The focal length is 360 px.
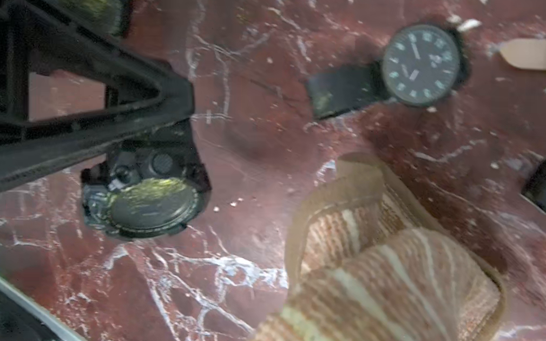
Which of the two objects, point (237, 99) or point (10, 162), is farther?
point (237, 99)

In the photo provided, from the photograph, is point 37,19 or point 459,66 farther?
point 459,66

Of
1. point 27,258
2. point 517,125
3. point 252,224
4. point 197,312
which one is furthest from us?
point 27,258

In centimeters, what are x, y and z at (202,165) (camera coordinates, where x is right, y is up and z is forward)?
(-3.2, 0.2, 17.8)

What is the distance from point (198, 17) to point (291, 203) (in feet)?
0.443

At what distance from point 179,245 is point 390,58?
19.7cm

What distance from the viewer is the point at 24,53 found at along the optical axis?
0.467 feet

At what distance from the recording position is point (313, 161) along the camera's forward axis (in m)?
0.230

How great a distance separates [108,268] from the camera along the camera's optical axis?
0.326 metres

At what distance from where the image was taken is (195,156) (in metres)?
0.174

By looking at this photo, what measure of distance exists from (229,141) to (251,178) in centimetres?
2.9

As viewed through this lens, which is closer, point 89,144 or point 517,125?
point 89,144

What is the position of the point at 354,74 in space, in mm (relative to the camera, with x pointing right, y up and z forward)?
(44, 46, 189)

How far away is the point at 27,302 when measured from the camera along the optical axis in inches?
15.05

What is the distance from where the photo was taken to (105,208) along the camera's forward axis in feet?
0.550

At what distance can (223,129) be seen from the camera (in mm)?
262

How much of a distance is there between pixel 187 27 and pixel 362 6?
126 mm

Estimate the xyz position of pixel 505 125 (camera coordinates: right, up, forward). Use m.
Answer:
(0.121, 0.022, 0.176)

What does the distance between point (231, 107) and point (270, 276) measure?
4.35 inches

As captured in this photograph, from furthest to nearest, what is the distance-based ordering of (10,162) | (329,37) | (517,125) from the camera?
(329,37) > (517,125) > (10,162)

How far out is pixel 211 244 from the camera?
0.273 metres

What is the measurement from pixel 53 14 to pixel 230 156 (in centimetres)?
13.1

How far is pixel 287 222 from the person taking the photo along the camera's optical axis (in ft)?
0.791
